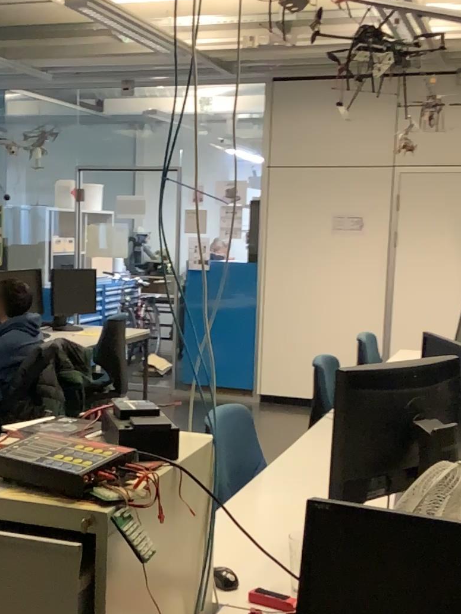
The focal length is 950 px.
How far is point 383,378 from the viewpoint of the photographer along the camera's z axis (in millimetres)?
2439

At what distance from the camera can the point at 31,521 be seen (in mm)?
1498

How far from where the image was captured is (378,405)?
2.43m

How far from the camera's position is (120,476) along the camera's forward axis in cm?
165

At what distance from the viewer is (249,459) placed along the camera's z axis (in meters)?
3.26

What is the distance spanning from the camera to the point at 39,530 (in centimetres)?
149

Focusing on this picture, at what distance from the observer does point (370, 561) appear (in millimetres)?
1364

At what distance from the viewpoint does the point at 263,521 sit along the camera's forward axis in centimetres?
261
